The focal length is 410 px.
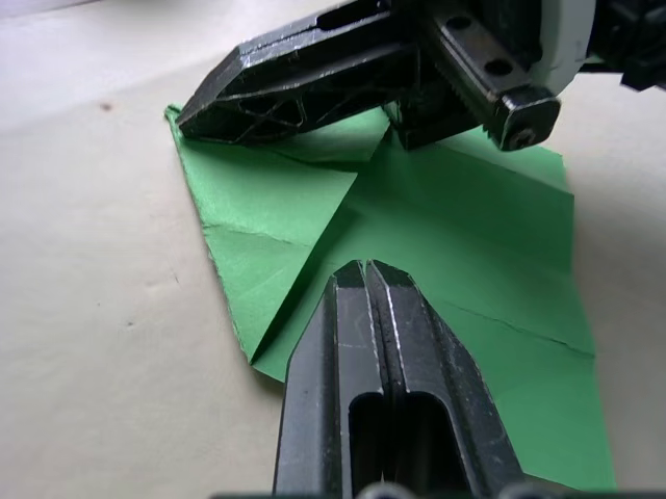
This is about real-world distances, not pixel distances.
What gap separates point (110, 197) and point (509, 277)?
0.117 m

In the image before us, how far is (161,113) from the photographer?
0.443 ft

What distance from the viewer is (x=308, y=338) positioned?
0.218ft

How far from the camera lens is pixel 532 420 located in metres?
0.094

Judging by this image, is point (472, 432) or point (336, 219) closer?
point (472, 432)

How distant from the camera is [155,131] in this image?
13.0 cm

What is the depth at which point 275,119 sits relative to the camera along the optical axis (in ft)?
0.401

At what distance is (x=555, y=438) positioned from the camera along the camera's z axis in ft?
0.303

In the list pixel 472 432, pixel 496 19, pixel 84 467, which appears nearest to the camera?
pixel 472 432

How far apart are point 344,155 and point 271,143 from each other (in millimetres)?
24

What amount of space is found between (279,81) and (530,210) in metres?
0.095

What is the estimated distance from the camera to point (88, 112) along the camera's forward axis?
0.419 ft

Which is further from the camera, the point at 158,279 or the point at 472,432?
the point at 158,279

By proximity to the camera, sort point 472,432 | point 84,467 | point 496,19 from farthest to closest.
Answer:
point 496,19 → point 84,467 → point 472,432

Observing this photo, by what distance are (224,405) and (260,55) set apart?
91 mm

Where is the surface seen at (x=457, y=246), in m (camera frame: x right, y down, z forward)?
(0.037, 0.000, 0.123)

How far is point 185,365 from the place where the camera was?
0.091 meters

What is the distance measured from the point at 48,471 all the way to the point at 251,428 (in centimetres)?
3.7

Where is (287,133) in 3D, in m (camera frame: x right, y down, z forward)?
(-0.014, -0.036, 0.127)

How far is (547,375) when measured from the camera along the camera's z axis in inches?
4.06

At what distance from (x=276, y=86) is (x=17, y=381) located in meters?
0.093

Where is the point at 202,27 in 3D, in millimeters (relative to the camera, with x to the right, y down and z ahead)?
(-55, -92, 169)

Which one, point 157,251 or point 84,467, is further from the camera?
point 157,251
